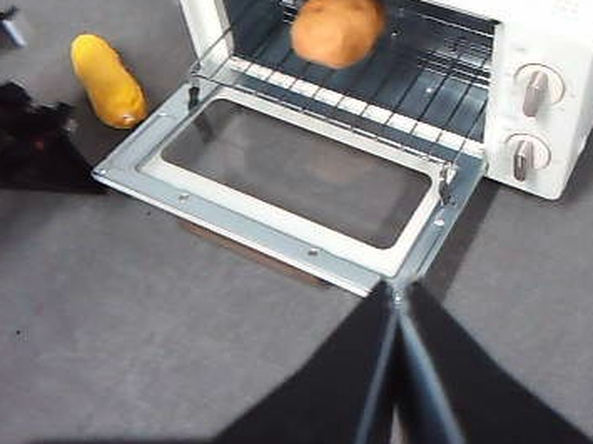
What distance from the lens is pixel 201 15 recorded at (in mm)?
688

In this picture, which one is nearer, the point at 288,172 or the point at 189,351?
the point at 189,351

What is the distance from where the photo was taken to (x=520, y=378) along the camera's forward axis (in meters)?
0.56

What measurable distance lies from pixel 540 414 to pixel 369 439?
0.02m

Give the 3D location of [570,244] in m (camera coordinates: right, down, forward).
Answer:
(0.232, 0.021, 0.621)

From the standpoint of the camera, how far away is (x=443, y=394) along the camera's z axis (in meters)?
0.09

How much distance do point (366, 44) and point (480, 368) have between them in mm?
549

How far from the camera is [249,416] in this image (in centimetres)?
8.7

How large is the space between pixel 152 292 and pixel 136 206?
92mm

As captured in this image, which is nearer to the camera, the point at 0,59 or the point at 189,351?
the point at 189,351

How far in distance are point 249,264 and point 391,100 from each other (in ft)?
0.63

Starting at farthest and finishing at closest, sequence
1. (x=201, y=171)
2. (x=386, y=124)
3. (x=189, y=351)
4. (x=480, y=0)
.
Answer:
(x=201, y=171)
(x=386, y=124)
(x=189, y=351)
(x=480, y=0)

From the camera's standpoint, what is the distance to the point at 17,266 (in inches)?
26.23

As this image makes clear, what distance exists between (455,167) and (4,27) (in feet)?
1.22

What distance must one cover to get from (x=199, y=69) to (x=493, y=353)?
383 mm

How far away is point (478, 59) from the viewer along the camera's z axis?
0.66 meters

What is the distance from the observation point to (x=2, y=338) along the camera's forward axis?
630 mm

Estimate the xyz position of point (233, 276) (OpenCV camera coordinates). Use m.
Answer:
(-0.051, 0.044, 0.641)

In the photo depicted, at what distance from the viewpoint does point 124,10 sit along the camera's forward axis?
849mm

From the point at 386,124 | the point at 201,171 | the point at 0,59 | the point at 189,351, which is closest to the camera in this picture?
the point at 189,351

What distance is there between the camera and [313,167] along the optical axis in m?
0.70

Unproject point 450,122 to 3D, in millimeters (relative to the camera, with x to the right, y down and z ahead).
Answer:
(132, -86, 639)
